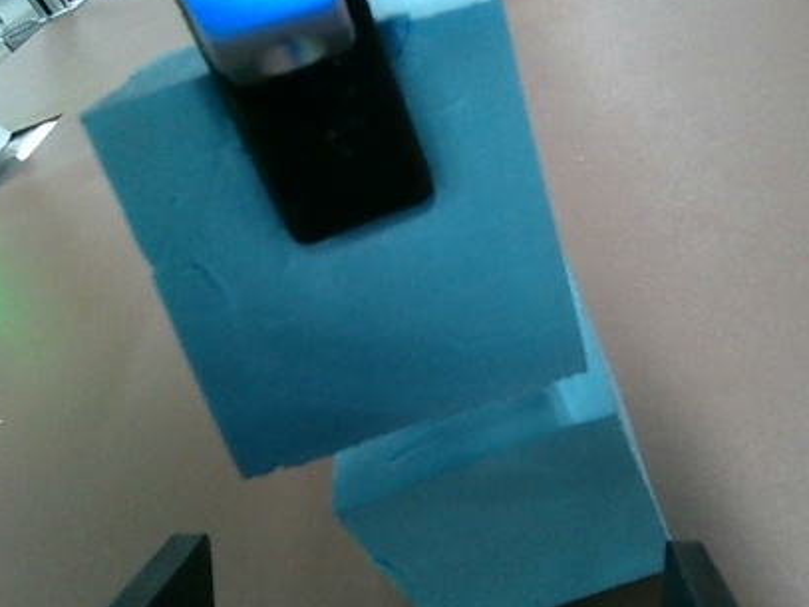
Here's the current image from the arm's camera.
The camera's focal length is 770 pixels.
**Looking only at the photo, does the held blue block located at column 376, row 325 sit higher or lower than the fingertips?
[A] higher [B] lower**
[A]

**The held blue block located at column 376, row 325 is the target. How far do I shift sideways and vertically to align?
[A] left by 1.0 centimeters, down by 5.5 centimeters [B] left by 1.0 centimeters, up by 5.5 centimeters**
[B]

